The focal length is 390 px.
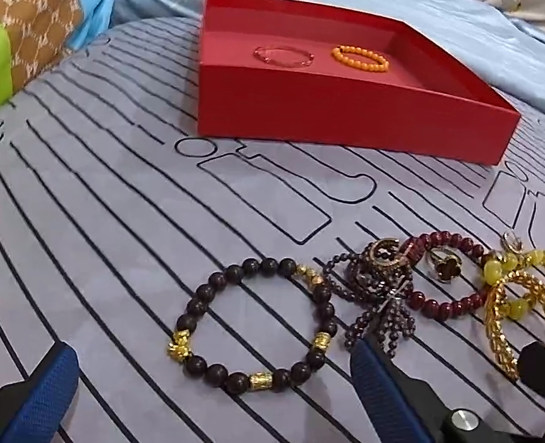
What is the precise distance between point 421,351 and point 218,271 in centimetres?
9.6

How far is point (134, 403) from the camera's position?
4.62 inches

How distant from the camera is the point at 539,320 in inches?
6.96

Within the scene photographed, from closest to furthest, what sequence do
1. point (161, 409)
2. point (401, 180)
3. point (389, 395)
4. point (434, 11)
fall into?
point (389, 395) → point (161, 409) → point (401, 180) → point (434, 11)

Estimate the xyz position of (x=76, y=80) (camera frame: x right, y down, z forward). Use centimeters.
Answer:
(-15.7, -11.9, 27.4)

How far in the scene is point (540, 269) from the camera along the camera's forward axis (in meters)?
0.21

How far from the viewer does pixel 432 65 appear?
365 millimetres

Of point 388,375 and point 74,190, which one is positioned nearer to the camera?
point 388,375

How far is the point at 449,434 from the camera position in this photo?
7.0cm

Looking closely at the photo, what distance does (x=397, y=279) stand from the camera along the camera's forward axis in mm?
164

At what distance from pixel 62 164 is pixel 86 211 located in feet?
0.15

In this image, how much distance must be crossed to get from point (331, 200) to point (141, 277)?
0.361 ft

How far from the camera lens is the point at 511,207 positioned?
0.25 m

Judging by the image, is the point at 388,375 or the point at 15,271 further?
the point at 15,271

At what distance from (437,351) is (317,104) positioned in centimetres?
15.4

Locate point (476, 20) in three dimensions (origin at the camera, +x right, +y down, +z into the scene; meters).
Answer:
(0.533, -0.498, 0.787)

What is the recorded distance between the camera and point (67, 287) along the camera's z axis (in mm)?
144

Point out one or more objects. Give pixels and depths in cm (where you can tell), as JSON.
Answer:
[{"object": "striped bed sheet", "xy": [85, 216], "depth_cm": 17.3}, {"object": "dark beaded bracelet", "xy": [254, 327]}]
